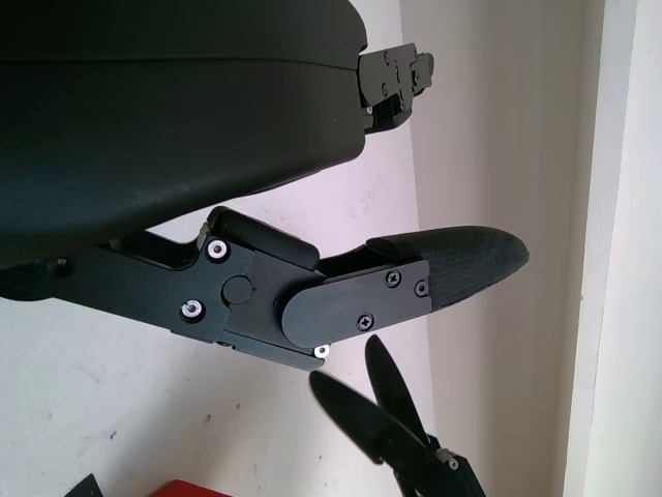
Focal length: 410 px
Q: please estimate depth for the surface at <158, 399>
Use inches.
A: It's about 7 inches away.
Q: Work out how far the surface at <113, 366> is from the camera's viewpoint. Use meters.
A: It's about 0.17 meters away.
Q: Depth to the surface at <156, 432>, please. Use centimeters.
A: 19 centimeters from the camera.
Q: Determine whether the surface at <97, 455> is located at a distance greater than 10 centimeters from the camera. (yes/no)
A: Yes.
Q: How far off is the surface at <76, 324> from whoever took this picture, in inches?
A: 6 inches, roughly.
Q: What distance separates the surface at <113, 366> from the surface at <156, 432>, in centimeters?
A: Roughly 4 centimeters in a straight line.
